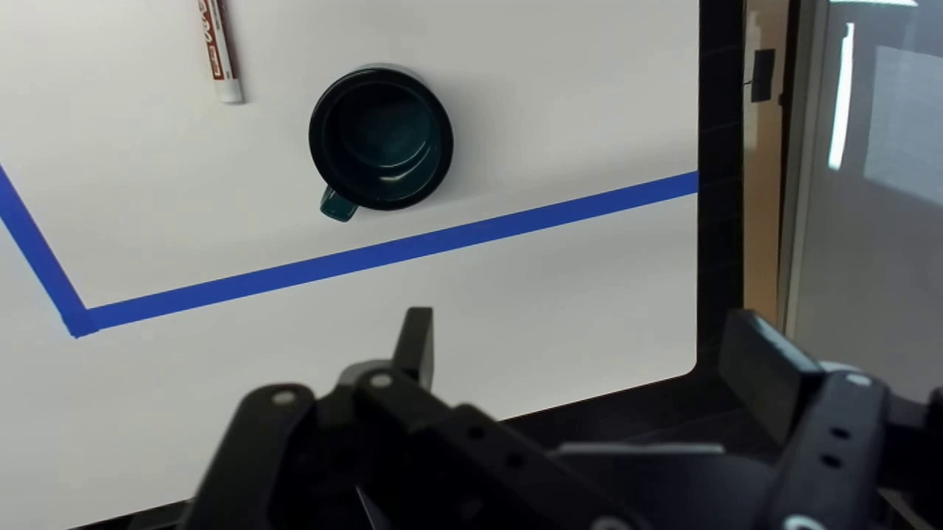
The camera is 484 mm above the table.
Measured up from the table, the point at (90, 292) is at 0 mm.
